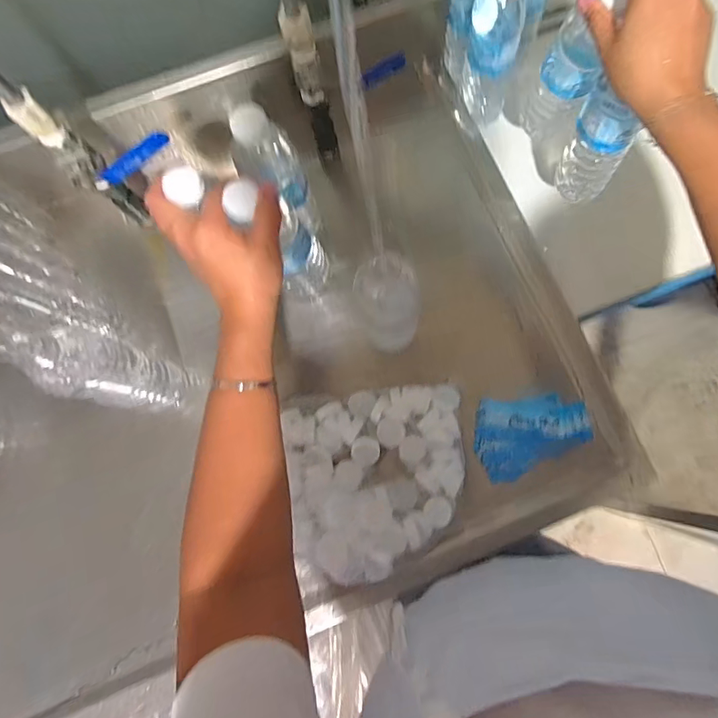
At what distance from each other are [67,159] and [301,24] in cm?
26.0

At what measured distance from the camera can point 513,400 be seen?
0.530m

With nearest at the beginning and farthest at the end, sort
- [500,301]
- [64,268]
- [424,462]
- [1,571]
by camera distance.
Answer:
[424,462]
[500,301]
[64,268]
[1,571]

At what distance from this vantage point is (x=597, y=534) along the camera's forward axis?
1295 millimetres

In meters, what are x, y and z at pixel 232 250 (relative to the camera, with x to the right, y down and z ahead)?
(-0.098, -0.087, 0.386)

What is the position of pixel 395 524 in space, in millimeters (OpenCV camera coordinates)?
(42, 175, 489)

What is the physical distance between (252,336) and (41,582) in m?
0.635

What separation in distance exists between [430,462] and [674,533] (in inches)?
53.22

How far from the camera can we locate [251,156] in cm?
42.5

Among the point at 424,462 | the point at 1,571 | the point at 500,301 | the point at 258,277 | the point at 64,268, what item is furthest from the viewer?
the point at 1,571

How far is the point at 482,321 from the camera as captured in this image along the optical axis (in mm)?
572

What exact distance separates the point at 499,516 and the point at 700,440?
1.210 meters

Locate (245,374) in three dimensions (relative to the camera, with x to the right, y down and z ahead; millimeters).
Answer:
(-91, 13, 398)

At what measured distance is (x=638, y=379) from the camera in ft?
4.524

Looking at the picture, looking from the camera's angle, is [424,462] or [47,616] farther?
[47,616]

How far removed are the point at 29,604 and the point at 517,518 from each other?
2.363ft

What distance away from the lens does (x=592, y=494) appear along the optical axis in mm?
505

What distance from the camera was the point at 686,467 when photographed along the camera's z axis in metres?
1.334

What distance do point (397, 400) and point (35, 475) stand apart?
572 millimetres

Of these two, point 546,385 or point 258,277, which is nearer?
point 258,277

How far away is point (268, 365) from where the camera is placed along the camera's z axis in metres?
0.410

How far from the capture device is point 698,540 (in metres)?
1.291

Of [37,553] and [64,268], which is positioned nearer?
[64,268]
